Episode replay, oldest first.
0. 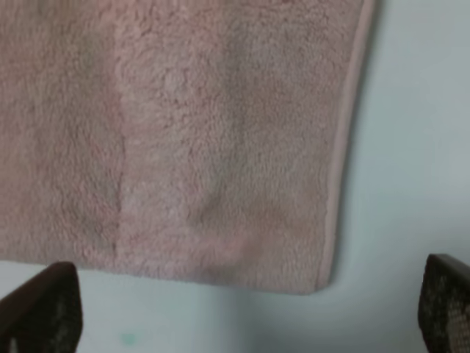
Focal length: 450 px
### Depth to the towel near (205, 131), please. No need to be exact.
193 mm

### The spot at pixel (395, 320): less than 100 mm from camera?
no

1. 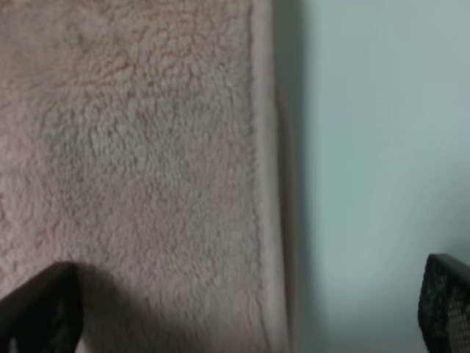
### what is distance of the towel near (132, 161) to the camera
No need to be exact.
117 mm

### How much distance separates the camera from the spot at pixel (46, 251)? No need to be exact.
121 mm

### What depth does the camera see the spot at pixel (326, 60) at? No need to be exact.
132 mm

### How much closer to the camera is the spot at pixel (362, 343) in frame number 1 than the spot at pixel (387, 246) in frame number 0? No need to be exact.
91 mm

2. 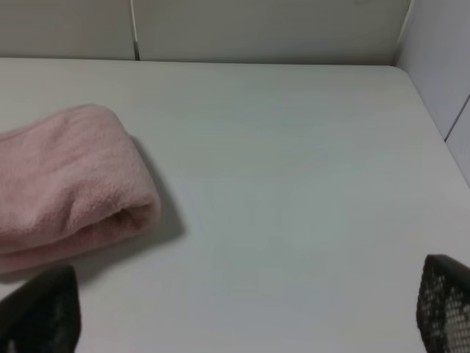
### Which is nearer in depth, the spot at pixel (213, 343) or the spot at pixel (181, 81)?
the spot at pixel (213, 343)

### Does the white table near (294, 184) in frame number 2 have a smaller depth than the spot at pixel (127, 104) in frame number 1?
no

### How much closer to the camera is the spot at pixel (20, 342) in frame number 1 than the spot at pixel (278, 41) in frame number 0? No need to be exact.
101 mm

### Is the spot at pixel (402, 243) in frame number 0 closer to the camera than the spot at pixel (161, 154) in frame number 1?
no

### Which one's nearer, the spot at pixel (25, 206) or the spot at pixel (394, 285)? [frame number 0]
the spot at pixel (25, 206)

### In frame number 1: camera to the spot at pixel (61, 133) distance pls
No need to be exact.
114 mm

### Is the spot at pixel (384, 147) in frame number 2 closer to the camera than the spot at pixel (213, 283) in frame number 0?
no

